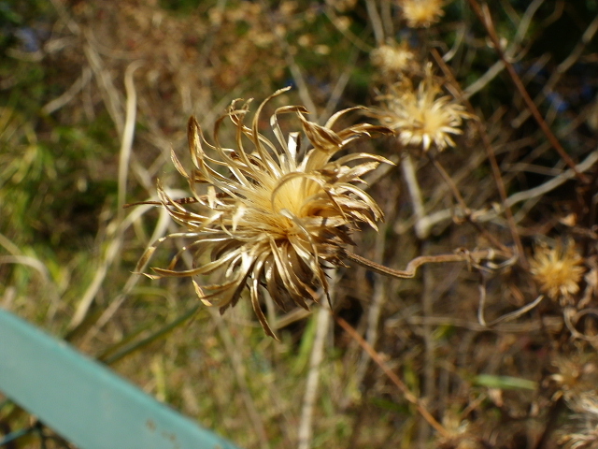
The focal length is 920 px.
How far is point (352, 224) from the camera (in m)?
0.19
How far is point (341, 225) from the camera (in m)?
0.19
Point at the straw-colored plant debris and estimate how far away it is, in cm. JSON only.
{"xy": [270, 209], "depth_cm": 19.5}
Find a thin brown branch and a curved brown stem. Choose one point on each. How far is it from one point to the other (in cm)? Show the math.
Thin brown branch: at (490, 157), depth ~ 28.4 cm
Curved brown stem: at (420, 262), depth ~ 21.1 cm
Gap across the image ~ 4.3 cm
Depth gap = 28.4 - 21.1 = 7.3 cm
Straight-line distance = sqrt(gap across the image**2 + depth gap**2) = sqrt(4.3**2 + 7.3**2) = 8.5 cm
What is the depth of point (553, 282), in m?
0.25
